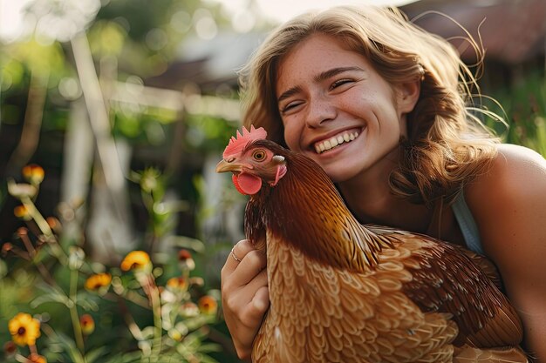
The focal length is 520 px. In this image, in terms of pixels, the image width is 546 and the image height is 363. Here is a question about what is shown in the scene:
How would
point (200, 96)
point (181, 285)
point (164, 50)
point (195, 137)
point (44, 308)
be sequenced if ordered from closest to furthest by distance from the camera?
point (181, 285) → point (44, 308) → point (195, 137) → point (200, 96) → point (164, 50)

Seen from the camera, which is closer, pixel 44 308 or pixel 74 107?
pixel 44 308

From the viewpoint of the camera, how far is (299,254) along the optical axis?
1.21 m

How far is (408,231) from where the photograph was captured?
4.72ft

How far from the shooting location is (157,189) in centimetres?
281

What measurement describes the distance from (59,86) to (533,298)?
5504 mm

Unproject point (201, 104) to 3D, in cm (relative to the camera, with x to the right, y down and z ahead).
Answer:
(-83, -90, 609)

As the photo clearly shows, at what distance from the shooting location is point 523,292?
1360mm

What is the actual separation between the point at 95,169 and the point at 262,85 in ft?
10.3

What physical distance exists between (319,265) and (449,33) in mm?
3498

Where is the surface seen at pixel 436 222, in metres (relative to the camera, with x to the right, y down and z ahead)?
(0.48, 0.12, 1.53)

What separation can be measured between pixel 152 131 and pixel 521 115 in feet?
14.4

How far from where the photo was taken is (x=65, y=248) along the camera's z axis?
9.96ft

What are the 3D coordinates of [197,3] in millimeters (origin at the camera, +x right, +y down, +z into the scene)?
(-5126, -12148, 35531)

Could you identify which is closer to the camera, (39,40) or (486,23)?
(486,23)

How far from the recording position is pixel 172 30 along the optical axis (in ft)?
110

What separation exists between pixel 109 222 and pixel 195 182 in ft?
5.56

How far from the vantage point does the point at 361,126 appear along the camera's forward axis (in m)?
1.49

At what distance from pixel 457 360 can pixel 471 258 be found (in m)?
0.33

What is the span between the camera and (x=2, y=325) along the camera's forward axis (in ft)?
9.87

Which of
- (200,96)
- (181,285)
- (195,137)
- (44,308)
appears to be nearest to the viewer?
(181,285)

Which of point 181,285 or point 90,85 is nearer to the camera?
point 181,285

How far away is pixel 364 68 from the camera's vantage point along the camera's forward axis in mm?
1519
